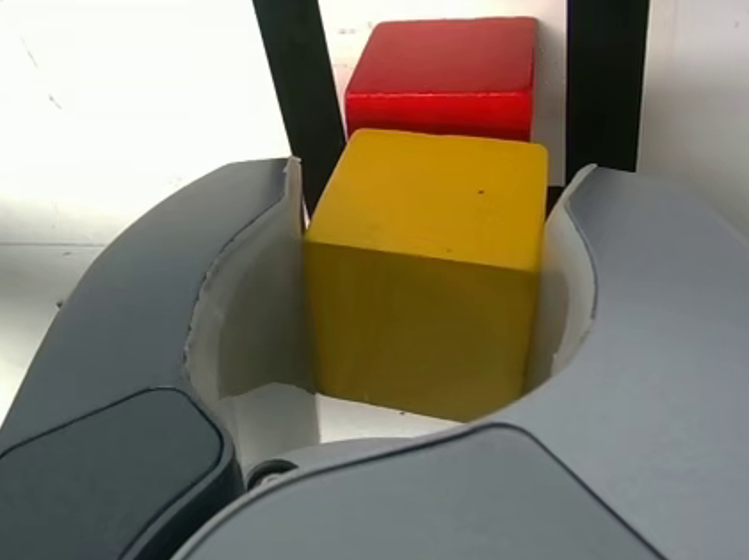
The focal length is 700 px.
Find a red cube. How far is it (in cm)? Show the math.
Pixel: (449, 77)
Edge pixels: (353, 75), (533, 79)
Size in the image = √((533 − 353)² + (79 − 75)²) = 180 px
Real size ≈ 3.8 cm
Distance from the camera = focal length × real size / size in the image = 700 × 3.8 / 180 = 14.8 cm
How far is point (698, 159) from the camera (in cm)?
18.3
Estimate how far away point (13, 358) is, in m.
0.334
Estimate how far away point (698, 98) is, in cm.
17.3
